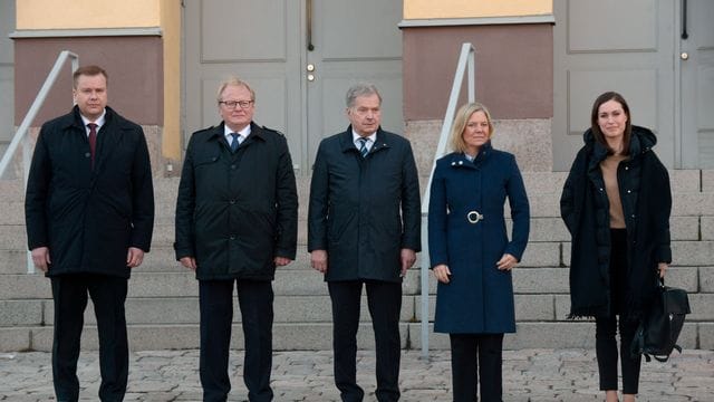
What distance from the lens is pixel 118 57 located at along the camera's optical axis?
1097 cm

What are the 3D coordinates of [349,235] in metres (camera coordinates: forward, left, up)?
(6.22, 0.03, -0.16)

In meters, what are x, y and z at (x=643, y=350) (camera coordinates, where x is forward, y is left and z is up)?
(5.80, -1.27, -0.66)

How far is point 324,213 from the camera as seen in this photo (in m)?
6.29

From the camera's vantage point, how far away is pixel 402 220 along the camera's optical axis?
20.9 feet

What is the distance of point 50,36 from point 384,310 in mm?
5705

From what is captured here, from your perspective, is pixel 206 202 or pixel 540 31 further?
pixel 540 31

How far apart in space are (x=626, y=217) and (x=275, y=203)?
1664mm

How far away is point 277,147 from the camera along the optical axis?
6.37m

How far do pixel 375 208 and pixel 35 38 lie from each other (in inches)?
224

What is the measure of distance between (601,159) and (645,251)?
18.3 inches

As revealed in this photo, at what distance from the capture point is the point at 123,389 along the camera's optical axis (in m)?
6.21

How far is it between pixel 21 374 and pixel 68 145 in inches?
72.5

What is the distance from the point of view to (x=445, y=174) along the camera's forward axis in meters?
5.97

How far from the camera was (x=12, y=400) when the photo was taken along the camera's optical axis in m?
6.67

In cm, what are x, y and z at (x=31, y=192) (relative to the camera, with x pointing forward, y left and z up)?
(618, 153, 4)

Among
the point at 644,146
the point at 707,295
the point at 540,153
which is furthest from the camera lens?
the point at 540,153

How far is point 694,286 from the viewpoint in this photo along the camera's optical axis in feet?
26.5

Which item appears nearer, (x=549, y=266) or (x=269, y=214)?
(x=269, y=214)

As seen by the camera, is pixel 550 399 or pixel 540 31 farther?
pixel 540 31

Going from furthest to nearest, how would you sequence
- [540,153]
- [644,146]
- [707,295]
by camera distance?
[540,153] > [707,295] > [644,146]

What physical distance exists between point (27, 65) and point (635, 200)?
659 cm

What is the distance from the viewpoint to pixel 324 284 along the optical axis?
8.45 meters
